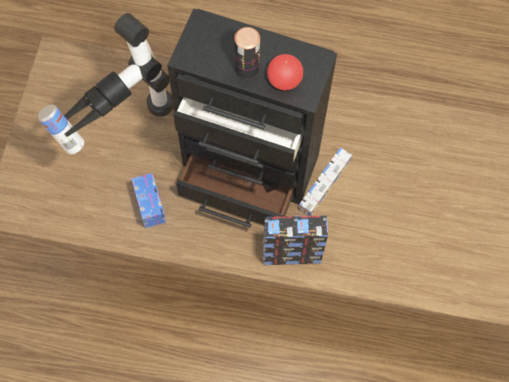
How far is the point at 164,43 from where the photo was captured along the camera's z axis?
360.1 cm

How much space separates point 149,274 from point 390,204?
1.126m

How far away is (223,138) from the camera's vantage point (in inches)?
82.14

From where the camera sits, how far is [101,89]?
7.109 ft

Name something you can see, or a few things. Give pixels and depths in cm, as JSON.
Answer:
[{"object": "can", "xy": [60, 129], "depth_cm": 215.6}]

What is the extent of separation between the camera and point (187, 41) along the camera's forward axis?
1.996 metres

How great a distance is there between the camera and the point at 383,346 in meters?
3.131

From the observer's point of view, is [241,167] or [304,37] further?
[304,37]

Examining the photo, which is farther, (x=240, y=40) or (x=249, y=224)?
(x=249, y=224)

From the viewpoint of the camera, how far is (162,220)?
94.10 inches

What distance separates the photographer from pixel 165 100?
2497mm

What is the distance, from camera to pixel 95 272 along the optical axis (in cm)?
322.6

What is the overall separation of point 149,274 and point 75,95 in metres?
0.895

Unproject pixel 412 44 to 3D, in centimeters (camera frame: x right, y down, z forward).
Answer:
(64.4, -59.9, 361.1)

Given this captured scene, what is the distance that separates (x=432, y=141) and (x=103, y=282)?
1.348m

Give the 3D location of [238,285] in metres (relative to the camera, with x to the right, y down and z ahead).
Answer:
(-0.059, 0.342, 3.212)

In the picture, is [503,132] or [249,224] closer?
[249,224]

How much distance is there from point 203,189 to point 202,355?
97.3 centimetres
